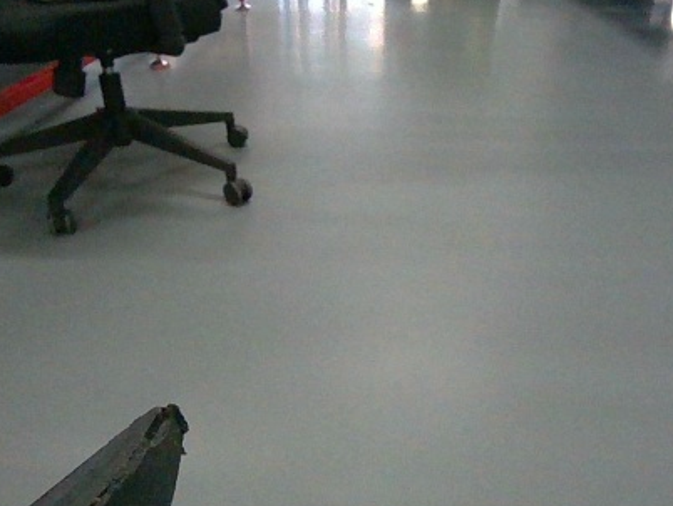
> how far away is the point at (7, 240) from the camera in this shot
Use metres. Round it. Just the number.
1.5
> how far away is the point at (5, 242) from the camera in this shot
Use metres. Round it. Just the number.
1.4
> how far away is the point at (255, 220) from the camera in this shot
Use metres. Round it. Just the number.
1.5
> how far away is the point at (154, 471) from the camera in this shot
Use metres. Round it. Just the number.
0.1
> how far away is the point at (46, 215) from the camera in this shot
Use metres. Round it. Just the number.
1.6
> how far away is the point at (124, 111) from the camera in this shot
Use metres. Round it. Just the number.
1.6
